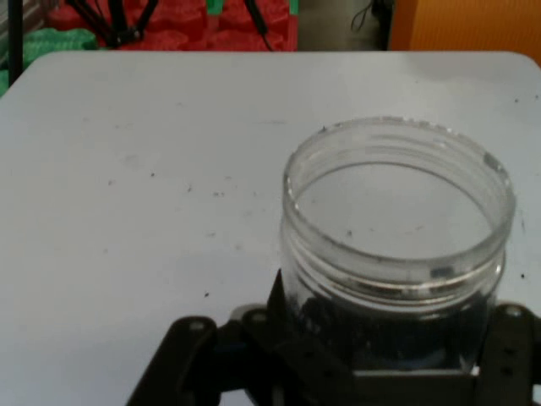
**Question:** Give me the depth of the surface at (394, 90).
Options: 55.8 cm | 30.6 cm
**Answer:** 55.8 cm

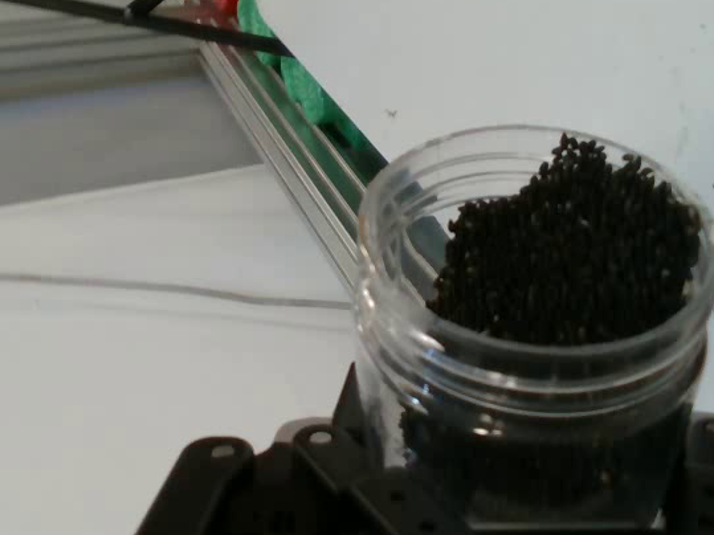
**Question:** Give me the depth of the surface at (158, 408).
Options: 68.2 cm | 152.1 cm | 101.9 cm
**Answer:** 68.2 cm

